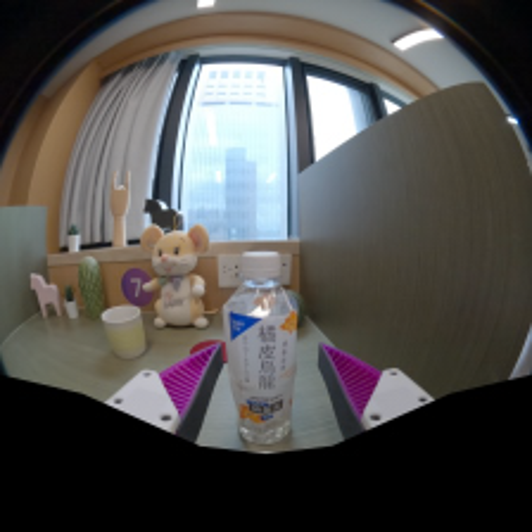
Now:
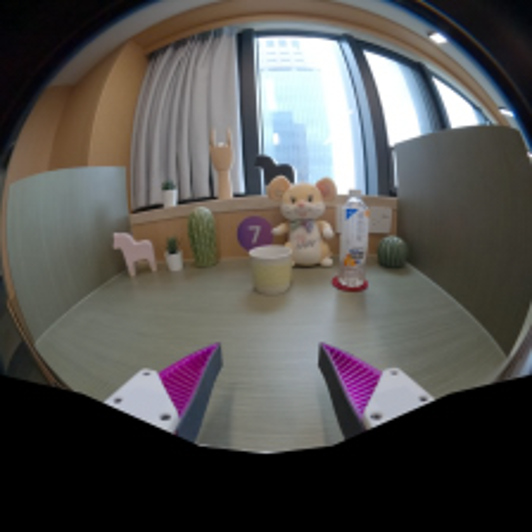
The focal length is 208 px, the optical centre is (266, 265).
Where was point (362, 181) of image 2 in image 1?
[285, 223]
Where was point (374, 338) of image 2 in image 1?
hidden
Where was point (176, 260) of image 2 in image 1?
[73, 307]
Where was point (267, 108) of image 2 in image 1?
[190, 144]
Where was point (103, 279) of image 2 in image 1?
[27, 315]
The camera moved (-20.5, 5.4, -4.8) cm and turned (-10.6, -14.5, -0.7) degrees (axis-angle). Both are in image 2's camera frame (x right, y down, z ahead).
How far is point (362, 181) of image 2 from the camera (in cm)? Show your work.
Same point in image 1: (285, 223)
Lens distortion: too large to triangulate
Depth by eye ≈ 118.8 cm
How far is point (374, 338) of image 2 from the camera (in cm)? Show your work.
Same point in image 1: hidden, so can't triangulate
Depth by eye ≈ 27.5 cm
